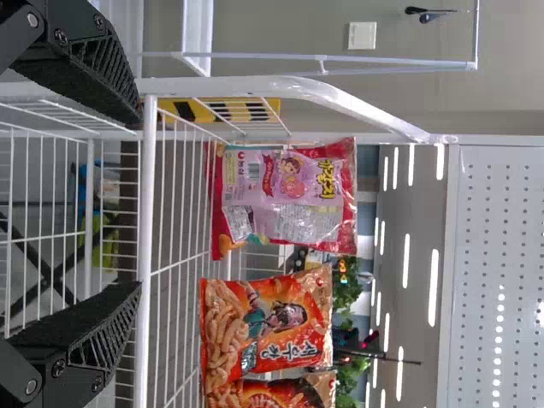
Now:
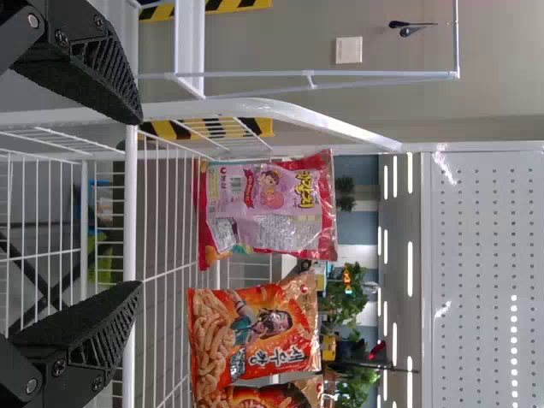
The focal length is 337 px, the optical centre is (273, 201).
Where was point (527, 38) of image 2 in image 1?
out of view
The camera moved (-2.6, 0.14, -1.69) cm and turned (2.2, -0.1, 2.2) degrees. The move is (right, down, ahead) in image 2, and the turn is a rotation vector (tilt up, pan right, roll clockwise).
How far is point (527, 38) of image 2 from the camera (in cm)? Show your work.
In image 1: out of view, so can't triangulate
Depth ≈ 138.9 cm
